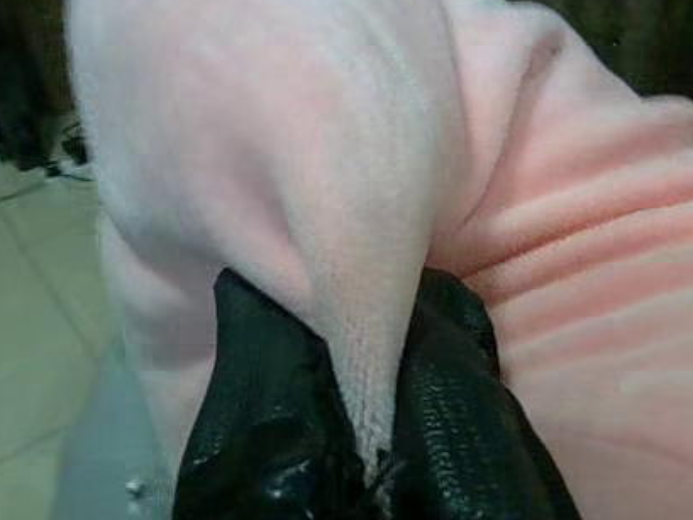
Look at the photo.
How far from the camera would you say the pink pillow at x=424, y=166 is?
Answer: 7.9 cm
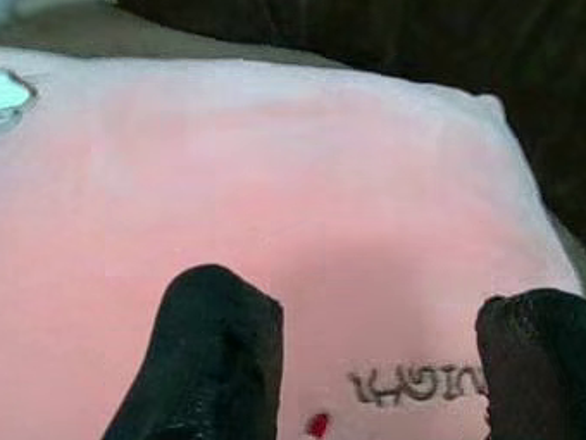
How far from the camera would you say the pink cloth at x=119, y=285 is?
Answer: 28.1 cm
